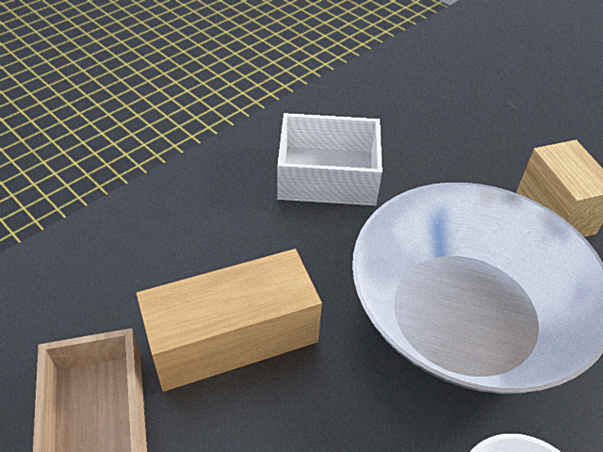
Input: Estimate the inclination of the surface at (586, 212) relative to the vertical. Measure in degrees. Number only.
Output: 0
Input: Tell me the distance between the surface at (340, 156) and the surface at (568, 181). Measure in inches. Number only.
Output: 8.1
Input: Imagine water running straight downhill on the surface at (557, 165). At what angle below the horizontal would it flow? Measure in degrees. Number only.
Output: 0
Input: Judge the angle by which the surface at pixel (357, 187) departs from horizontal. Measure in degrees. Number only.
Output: 90
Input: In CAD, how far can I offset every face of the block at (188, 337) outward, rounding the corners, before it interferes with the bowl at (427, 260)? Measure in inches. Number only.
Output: 1.0
